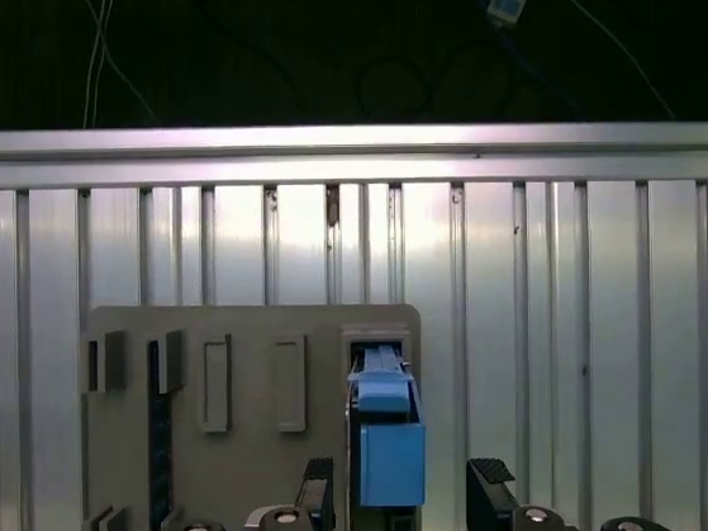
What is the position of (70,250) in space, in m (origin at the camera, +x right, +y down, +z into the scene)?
(-0.182, -0.010, 0.327)

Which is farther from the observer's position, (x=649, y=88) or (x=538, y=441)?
(x=649, y=88)

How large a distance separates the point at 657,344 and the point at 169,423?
315 millimetres

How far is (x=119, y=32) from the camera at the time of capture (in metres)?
1.192

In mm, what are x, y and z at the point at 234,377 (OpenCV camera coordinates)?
(-73, 69, 311)

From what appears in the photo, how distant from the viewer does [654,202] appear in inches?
12.59

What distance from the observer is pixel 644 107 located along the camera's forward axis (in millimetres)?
1146

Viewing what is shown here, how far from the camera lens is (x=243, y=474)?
30.9 cm

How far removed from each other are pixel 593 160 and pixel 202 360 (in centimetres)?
27.6

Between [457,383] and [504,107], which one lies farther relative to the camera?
[504,107]

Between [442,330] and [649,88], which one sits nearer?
[442,330]

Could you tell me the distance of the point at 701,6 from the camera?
115.8 cm

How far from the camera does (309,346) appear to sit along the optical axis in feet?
1.019

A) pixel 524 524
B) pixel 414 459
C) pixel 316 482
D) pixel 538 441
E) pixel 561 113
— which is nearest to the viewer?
pixel 524 524

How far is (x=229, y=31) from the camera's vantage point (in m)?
1.182

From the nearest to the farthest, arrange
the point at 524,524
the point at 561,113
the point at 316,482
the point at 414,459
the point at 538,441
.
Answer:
the point at 524,524, the point at 316,482, the point at 414,459, the point at 538,441, the point at 561,113

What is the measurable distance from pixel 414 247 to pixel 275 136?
11.4 centimetres

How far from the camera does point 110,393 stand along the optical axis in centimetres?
31.5

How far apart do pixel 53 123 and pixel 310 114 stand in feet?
1.952

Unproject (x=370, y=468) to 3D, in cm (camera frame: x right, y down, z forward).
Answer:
(0.5, 6.5, 15.8)

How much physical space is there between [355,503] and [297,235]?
0.194 m

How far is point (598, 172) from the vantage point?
0.320m

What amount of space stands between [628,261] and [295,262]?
21.5 centimetres
